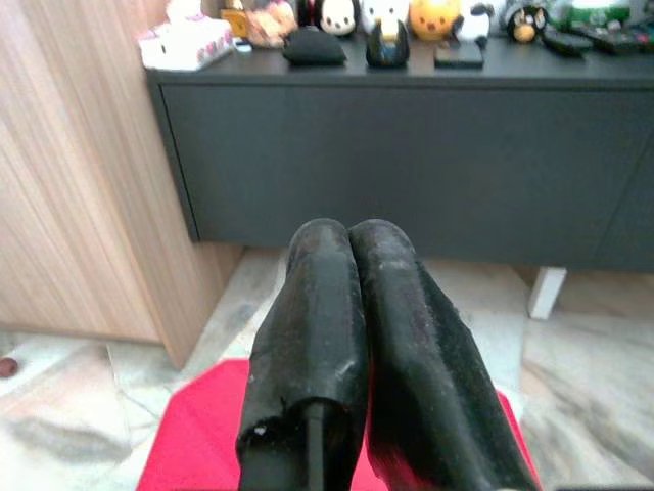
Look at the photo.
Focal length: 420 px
how far away is point (542, 38) from point (330, 282)
a. 149.1 cm b. 89.3 cm
Answer: b
Depth of point (34, 34) from the viewer?
a. 48.0 cm b. 24.2 cm
Answer: a
Point (330, 282) — depth?
a. 6.4 cm b. 20.5 cm c. 3.6 cm d. 11.4 cm
Answer: a
What's the distance to point (542, 38) from the camera position?
a. 75.9 cm b. 161.7 cm
Answer: a
Estimate depth: point (620, 20).
a. 80.4 cm b. 138.7 cm
Answer: a
